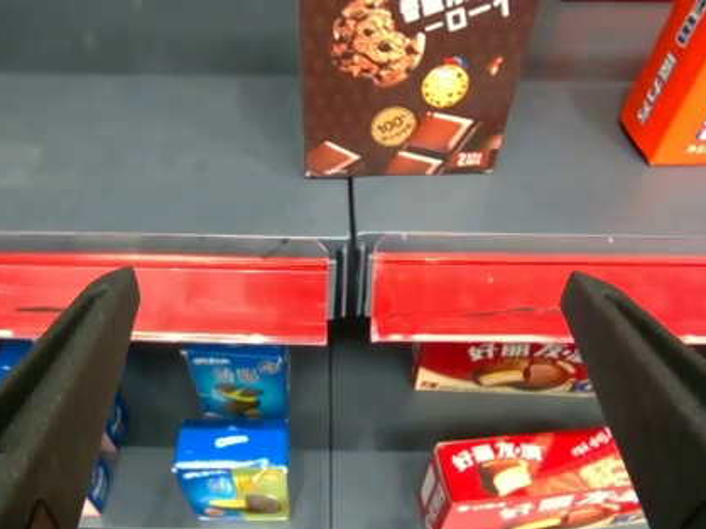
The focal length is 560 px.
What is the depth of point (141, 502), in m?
0.570
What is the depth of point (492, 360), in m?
0.612
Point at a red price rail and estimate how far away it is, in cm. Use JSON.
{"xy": [200, 296], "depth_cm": 24.5}
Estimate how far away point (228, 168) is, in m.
0.273
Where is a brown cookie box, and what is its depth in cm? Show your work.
Pixel: (416, 85)
Opposite edges: (303, 88), (515, 88)
Apparent span = 515 - 303 = 212 px
Real span: about 8.8 cm
Distance = focal length * real span / apparent span = 560 * 8.8 / 212 = 23.2 cm
